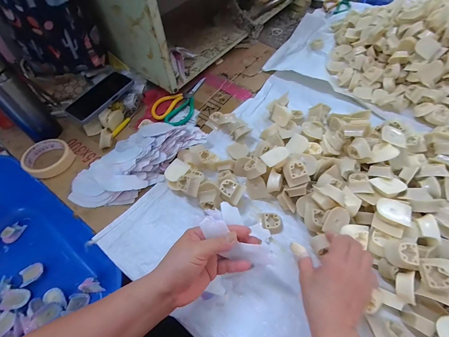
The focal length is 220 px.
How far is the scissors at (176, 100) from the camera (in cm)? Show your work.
Opposite edges: (151, 107), (203, 83)
Actual size across the line of sight ≈ 15.7 cm
Size in the image = √((203 - 151)² + (107 - 83)²) = 57 px
Depth = focal length · actual size / size in the image = 220 · 15.7 / 57 = 60.6 cm
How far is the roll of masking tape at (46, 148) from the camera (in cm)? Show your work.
Opposite edges: (27, 172), (66, 142)
Actual size across the line of sight ≈ 11.2 cm
Size in the image = √((66 - 27)² + (172 - 142)²) = 49 px
Depth = focal length · actual size / size in the image = 220 · 11.2 / 49 = 50.3 cm
